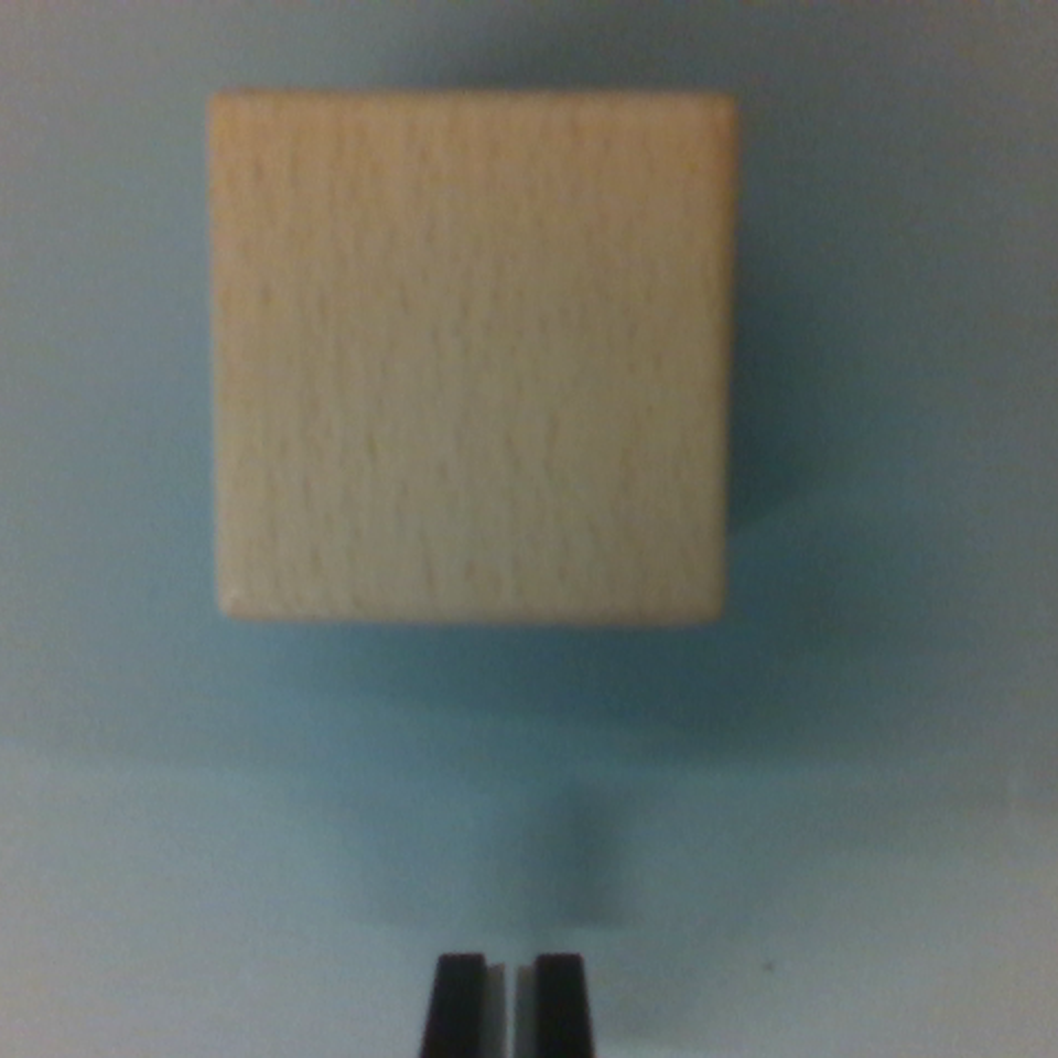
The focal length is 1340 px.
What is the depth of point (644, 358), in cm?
11.2
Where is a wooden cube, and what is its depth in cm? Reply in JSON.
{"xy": [472, 285], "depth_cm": 11.2}
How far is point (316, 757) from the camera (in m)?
0.16
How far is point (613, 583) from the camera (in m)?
0.11
